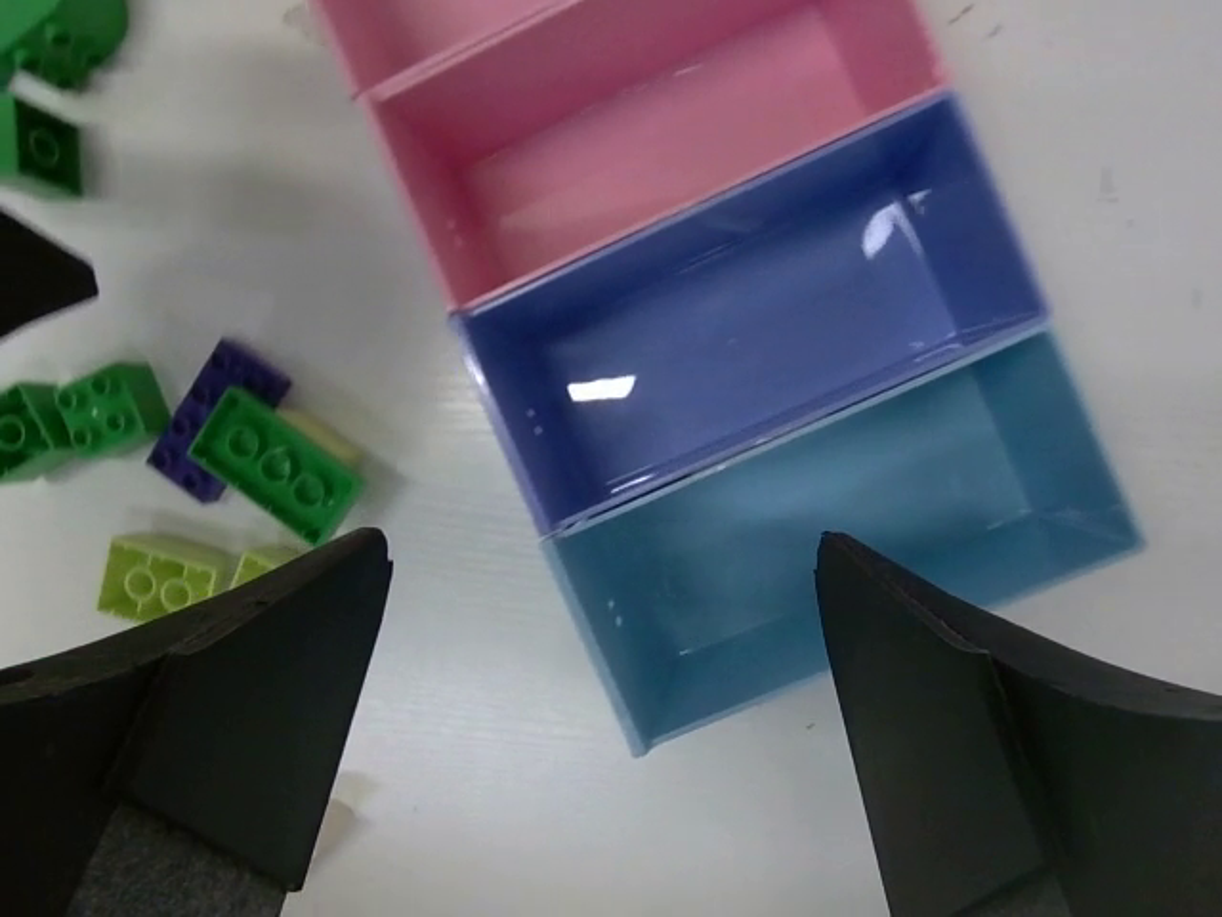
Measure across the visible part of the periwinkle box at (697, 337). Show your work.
Physical size: about 16.4 cm
Edges: (494, 425), (1001, 208)
Size in pixels = sqrt((1001 - 494)^2 + (425 - 208)^2) = 551 px
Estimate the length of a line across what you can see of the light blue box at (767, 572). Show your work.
Physical size: about 16.5 cm
Edges: (586, 647), (1095, 438)
Size in pixels = sqrt((1095 - 586)^2 + (647 - 438)^2) = 550 px
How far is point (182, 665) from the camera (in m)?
0.083
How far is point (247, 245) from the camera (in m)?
0.312
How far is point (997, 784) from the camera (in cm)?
7.5
